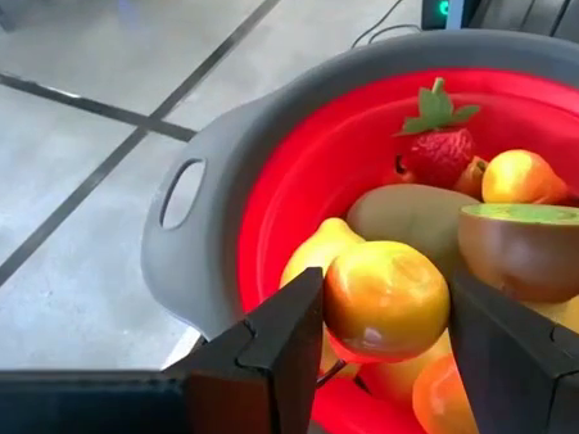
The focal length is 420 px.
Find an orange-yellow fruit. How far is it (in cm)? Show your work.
Position in the image: (387, 302)
Edge pixels: (386, 242), (386, 361)
Apparent span = 361 − 242 = 119 px
Physical span ≈ 2.8 cm
Depth = focal length × physical span ÷ apparent span = 420 × 2.8 ÷ 119 = 9.9 cm
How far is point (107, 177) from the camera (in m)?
1.644
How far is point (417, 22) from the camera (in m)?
2.061
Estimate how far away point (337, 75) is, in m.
0.191
